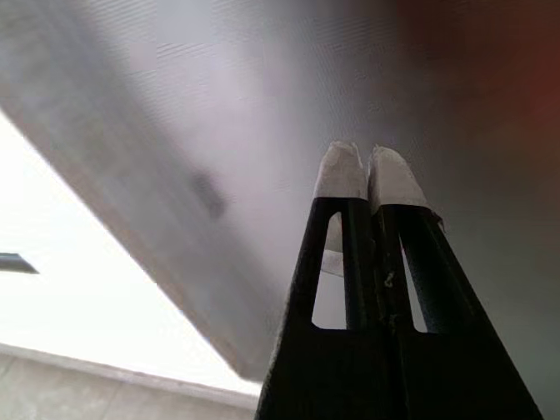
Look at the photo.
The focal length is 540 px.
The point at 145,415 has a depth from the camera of 1.75 meters.
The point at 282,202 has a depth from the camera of 0.84 meters.
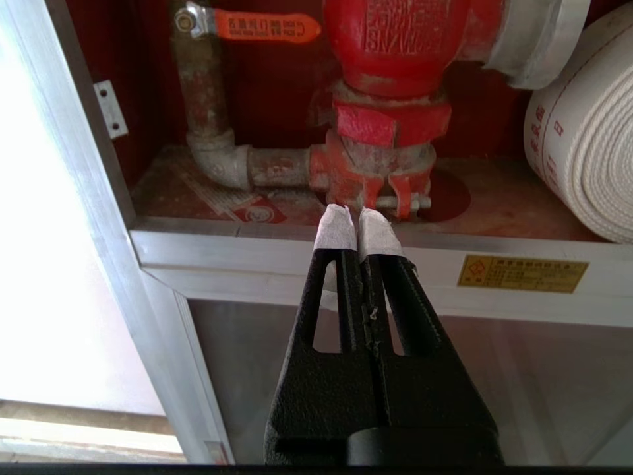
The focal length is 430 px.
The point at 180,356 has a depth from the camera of 0.45 meters.
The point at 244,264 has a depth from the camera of 0.35 meters.
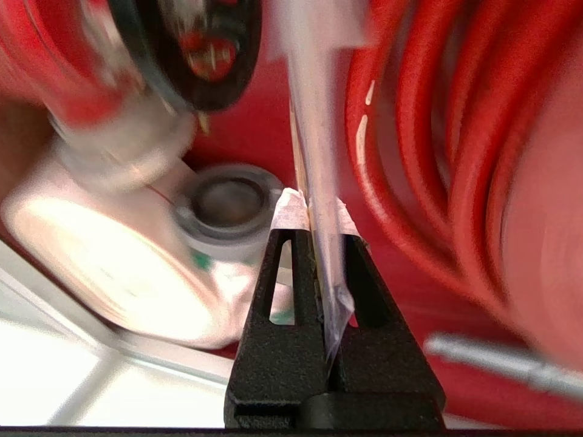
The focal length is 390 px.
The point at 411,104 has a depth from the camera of 0.24 meters.
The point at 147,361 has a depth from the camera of 0.51 meters.
